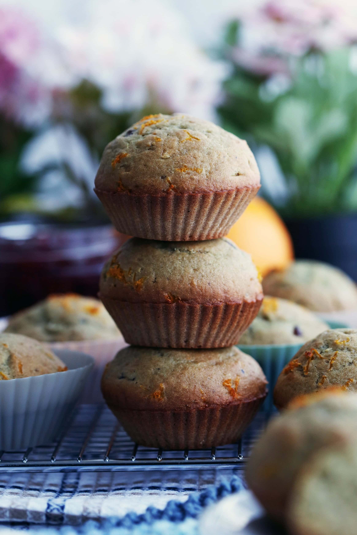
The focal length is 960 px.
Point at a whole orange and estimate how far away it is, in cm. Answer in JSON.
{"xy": [263, 236], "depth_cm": 64.7}
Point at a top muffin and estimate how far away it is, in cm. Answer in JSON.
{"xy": [176, 179], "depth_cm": 38.8}
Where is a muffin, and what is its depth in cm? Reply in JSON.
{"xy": [183, 396], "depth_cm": 39.8}
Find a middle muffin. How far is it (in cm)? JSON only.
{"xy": [181, 292], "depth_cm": 39.5}
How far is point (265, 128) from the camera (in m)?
0.703
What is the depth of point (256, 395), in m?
0.412
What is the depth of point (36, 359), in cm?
41.5
